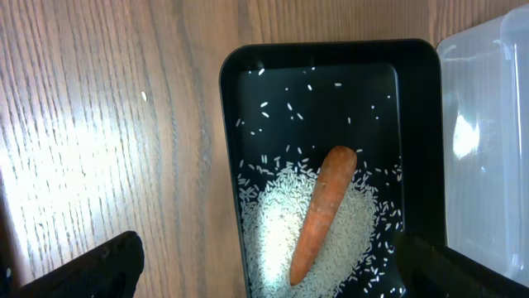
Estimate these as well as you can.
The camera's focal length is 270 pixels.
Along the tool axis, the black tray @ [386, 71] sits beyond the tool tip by 7.6 in.
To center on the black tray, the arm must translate right.
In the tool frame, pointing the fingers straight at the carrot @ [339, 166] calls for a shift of 2.4 in right and 1.5 in down.
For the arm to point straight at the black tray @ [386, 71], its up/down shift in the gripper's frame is 1.0 in up.
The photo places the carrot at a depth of 8.7 in.
